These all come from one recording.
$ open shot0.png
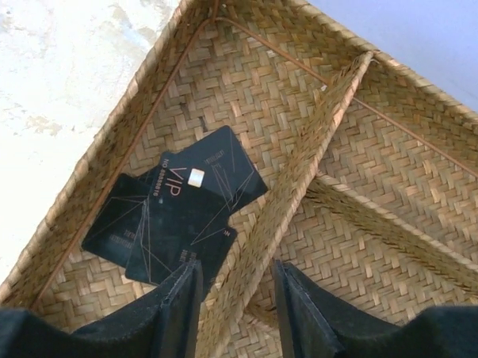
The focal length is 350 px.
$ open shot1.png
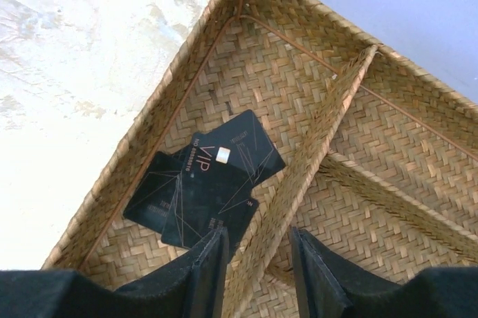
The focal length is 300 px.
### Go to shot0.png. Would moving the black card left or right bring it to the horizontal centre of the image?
Right

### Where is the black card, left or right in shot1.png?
Left

